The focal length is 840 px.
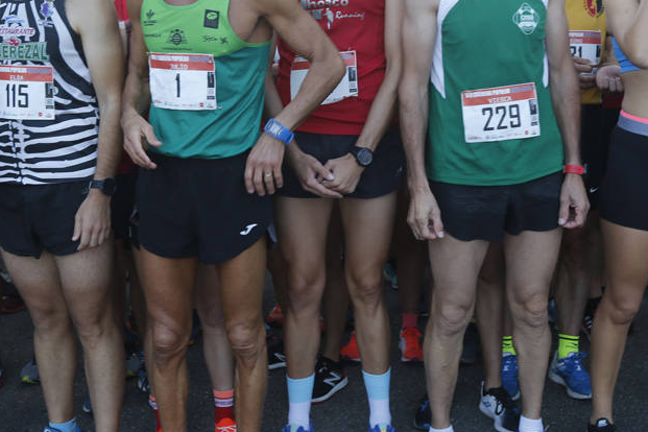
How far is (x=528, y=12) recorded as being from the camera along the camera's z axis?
287cm

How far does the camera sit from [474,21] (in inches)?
112

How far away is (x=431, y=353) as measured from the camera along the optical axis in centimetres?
323

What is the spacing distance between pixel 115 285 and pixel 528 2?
2.01 m

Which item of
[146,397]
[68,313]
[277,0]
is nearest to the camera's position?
[277,0]

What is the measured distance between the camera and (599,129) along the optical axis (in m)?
3.94

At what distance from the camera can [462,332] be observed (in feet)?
10.4

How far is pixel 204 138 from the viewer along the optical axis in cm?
284

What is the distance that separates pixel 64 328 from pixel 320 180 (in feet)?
3.79

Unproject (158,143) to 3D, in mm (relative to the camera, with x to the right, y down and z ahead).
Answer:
(-557, -245, 2844)

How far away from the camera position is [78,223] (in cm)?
296

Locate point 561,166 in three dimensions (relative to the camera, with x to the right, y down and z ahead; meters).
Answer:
(0.86, -0.18, 3.03)

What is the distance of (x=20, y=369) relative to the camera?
14.1 ft

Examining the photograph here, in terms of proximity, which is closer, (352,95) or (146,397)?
(352,95)

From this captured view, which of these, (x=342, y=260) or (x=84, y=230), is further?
(x=342, y=260)

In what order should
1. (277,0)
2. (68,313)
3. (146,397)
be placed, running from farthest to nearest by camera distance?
(146,397) → (68,313) → (277,0)

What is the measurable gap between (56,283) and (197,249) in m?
0.61

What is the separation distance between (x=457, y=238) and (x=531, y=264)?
0.95 ft

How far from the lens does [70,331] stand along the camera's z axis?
10.9 ft

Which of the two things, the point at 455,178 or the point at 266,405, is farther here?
the point at 266,405

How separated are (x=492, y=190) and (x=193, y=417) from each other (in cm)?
171

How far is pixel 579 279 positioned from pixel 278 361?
1526 mm

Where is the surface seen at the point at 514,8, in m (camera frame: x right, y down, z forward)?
(0.66, -0.71, 2.86)
